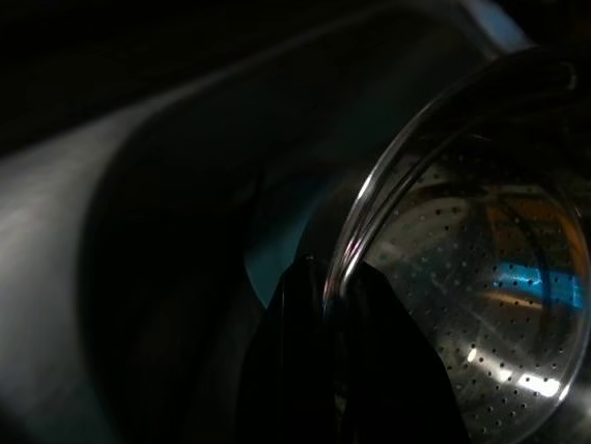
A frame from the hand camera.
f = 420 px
Relative to the camera, the colander seen at (479, 308) sits at a depth of 0.163 m.
Measured in 3D, the distance from the surface at (467, 234) to the colander seen at (479, 308) is 0.030 m.
The surface at (467, 234) lies at roughly 0.158 m from the camera.
Of the two, the surface at (547, 126) and the surface at (429, 266), the one nearest the camera is the surface at (547, 126).
The surface at (445, 200) has a depth from the camera of 0.154 m.
Along the camera's viewing axis, the surface at (368, 316) is 0.082 m out.
The surface at (508, 380) and the surface at (473, 349) sit about 0.018 m from each other.
The camera is separated from the surface at (473, 349) by 0.164 m.
